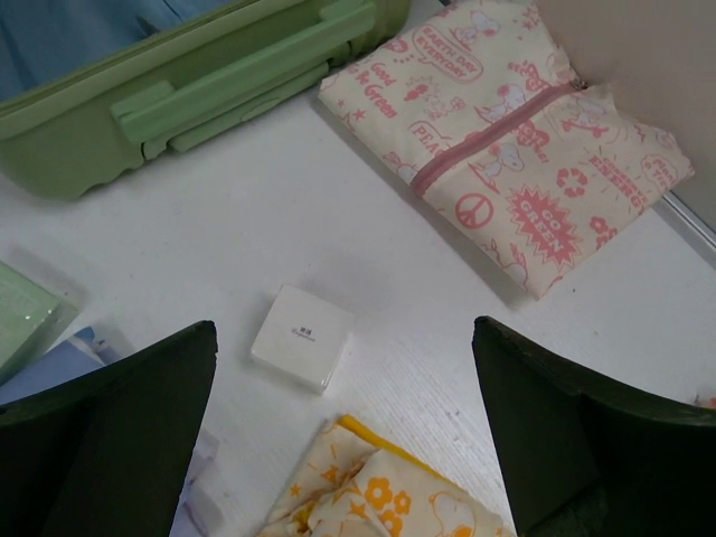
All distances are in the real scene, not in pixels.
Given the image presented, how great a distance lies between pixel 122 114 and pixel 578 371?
0.32m

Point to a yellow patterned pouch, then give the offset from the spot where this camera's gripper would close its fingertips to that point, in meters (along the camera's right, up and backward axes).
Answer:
(382, 492), offset (0.018, -0.110, -0.109)

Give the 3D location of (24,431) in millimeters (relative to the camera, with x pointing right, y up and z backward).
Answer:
(-50, -24, -65)

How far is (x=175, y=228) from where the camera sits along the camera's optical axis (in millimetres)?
369

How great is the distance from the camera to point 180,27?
0.950 ft

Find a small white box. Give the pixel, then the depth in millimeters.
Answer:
(301,337), 300 millimeters

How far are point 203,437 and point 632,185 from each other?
41.3 centimetres

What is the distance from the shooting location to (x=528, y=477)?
10.1cm

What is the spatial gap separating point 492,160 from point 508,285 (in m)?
0.11

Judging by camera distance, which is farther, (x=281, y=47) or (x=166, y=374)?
(x=281, y=47)

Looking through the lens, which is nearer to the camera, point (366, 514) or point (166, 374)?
point (166, 374)

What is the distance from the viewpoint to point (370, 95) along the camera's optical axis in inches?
15.61

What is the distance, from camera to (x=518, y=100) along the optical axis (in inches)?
16.14

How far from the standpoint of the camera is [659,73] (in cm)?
41.3

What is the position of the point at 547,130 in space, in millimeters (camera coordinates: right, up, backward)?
(171, 129, -401)

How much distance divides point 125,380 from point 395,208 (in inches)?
12.86

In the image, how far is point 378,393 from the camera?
33.9 cm

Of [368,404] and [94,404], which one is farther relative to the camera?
[368,404]

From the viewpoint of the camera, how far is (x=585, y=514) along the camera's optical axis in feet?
0.25
